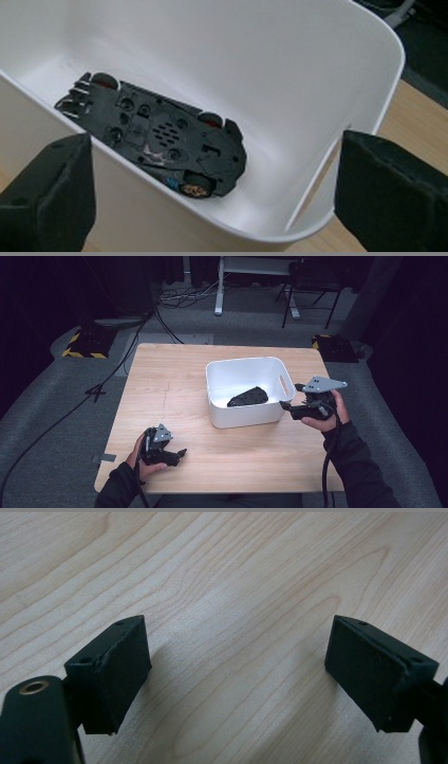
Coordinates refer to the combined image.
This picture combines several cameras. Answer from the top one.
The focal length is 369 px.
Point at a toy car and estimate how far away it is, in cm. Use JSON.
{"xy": [159, 132], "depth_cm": 28.7}
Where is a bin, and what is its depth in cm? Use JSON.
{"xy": [367, 34], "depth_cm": 23.0}
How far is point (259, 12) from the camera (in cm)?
27.1
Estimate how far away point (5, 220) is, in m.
0.062
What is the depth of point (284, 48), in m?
0.274
